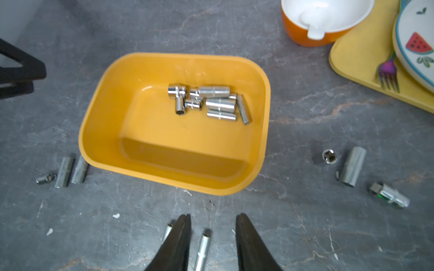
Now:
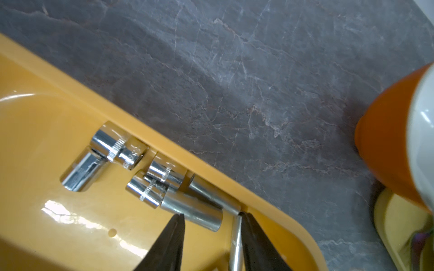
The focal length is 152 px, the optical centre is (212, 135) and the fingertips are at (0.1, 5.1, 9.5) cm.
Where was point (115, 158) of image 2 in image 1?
[178, 94]
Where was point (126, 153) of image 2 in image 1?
[181, 90]
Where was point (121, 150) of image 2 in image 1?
[179, 90]
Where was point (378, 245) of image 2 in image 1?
[352, 84]
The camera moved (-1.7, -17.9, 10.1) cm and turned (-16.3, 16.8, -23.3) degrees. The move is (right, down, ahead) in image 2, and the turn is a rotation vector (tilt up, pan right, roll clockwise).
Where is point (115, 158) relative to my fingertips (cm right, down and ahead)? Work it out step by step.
Same point in image 1: (178, 94)
Lens distortion: small
Without the rotation = (178, 94) rotated by (16.3, -16.8, 23.3) degrees = (154, 11)
Parallax in y = 11 - 158 = -147 px
Pixels from centre = 11 - 135 = -124 px
Depth = (focal length * move down - pixels from centre * move ahead) / parallax = (152 * (-17.9) - (-124) * 10.1) / (-147) = (-2720.8 - (-1252.4)) / (-147) = -1468.4 / (-147) = 10.0 cm
Right of the camera = (x - centre x) * depth / focal length = (115 - 212) * 10.0 / 152 = -6.4 cm
Down from the camera = (y - centre y) * depth / focal length = (158 - 135) * 10.0 / 152 = 1.5 cm
From the fingertips = (right, down, depth) - fingertips = (-6.4, 1.5, 10.0) - (0.1, 5.1, 9.5) = (-6.5, -3.6, 0.5) cm
Between the fingers? no
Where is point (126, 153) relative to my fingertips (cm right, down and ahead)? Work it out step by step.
Same point in image 1: (181, 90)
Lens distortion: small
Without the rotation = (181, 90) rotated by (16.3, -16.8, 23.3) degrees = (159, 8)
Parallax in y = 8 - 153 = -145 px
Pixels from centre = 8 - 135 = -127 px
Depth = (focal length * move down - pixels from centre * move ahead) / parallax = (152 * (-17.9) - (-127) * 10.1) / (-145) = (-2720.8 - (-1282.7)) / (-145) = -1438.1 / (-145) = 9.9 cm
Right of the camera = (x - centre x) * depth / focal length = (126 - 212) * 9.9 / 152 = -5.6 cm
Down from the camera = (y - centre y) * depth / focal length = (153 - 135) * 9.9 / 152 = 1.2 cm
From the fingertips = (right, down, depth) - fingertips = (-5.6, 1.2, 9.9) - (0.1, 5.1, 9.5) = (-5.7, -3.9, 0.4) cm
Between the fingers? no
